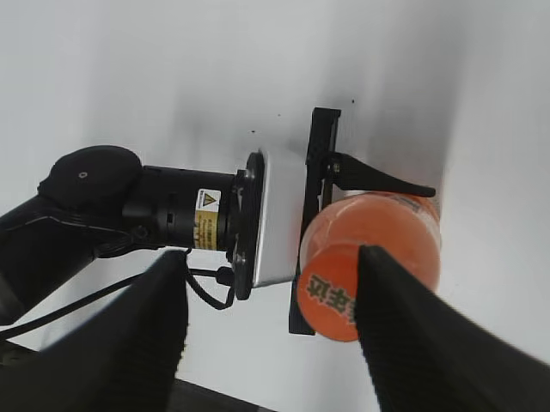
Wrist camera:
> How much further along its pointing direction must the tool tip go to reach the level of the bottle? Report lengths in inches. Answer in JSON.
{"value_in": 2.1}
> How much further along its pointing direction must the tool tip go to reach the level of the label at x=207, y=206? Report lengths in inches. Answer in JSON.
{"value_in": 5.6}
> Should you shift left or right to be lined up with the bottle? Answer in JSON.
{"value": "right"}
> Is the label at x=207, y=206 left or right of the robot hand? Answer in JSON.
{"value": "left"}
